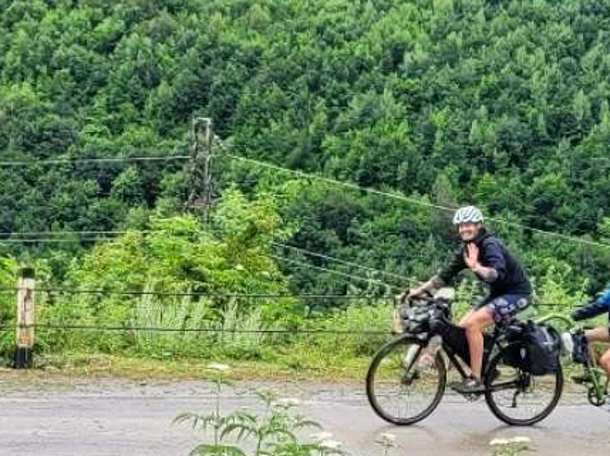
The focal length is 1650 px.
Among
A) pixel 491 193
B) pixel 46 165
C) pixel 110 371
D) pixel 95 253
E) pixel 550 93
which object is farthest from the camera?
pixel 550 93

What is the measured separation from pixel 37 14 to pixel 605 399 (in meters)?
67.4

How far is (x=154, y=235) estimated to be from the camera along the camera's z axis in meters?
21.1

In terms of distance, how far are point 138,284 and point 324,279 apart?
21.0 meters

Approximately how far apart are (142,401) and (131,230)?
7.11 meters

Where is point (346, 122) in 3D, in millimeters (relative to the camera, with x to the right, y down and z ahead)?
(1723, -4388, 69110)

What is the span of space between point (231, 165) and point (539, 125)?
56.8ft

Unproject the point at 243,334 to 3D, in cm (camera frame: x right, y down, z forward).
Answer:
(-69, 120, 1853)

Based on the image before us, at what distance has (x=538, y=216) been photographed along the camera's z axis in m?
59.5

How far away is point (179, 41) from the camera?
76596 mm

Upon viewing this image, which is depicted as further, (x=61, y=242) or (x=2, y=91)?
(x=2, y=91)

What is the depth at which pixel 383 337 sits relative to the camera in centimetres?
1882

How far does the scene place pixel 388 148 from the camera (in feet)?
219

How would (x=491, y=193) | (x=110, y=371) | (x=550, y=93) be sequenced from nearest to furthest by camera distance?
(x=110, y=371) → (x=491, y=193) → (x=550, y=93)

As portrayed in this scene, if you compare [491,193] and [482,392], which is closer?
[482,392]

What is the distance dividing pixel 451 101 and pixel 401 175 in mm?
12016

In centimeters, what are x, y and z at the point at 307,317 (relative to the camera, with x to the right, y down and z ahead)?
(3, 110, 2020)

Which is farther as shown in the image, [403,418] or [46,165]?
[46,165]

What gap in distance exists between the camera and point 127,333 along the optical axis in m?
18.2

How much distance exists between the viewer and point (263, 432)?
815 cm

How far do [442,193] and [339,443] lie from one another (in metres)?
46.3

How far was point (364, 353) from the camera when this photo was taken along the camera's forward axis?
726 inches

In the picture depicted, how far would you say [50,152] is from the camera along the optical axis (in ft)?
187
